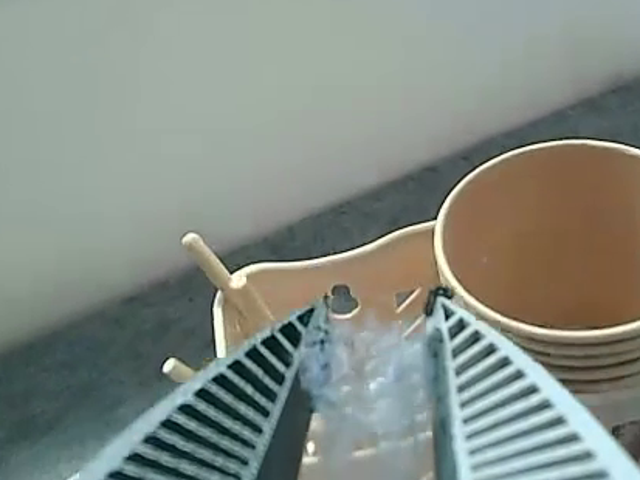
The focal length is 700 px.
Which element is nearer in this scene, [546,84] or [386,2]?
[386,2]

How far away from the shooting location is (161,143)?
16.13 inches

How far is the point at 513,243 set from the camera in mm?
231

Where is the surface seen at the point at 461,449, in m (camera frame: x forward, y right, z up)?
(0.096, 0.019, -0.029)

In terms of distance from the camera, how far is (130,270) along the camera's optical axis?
1.502 feet

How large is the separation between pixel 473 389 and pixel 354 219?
1.242 ft

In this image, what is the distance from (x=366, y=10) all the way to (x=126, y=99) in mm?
149

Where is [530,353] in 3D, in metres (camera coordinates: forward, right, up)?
(0.178, 0.054, -0.029)

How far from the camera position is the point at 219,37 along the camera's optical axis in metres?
0.384

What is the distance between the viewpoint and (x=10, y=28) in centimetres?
33.5

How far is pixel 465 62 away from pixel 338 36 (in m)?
0.104

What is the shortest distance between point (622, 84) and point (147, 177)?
14.95 inches

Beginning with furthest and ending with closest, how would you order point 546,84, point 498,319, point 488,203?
point 546,84 → point 488,203 → point 498,319

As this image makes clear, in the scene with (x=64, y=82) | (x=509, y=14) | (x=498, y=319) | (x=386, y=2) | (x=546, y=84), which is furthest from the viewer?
(x=546, y=84)

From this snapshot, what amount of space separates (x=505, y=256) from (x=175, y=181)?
0.253m

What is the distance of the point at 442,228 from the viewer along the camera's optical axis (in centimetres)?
20.0

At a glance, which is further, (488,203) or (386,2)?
(386,2)

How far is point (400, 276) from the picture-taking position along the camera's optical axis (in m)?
0.245

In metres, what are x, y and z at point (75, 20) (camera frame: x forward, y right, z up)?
(0.346, -0.120, 0.108)

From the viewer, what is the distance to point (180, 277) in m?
0.472

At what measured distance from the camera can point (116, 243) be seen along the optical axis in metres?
0.441

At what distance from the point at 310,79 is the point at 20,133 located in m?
0.166

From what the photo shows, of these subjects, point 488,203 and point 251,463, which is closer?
point 251,463
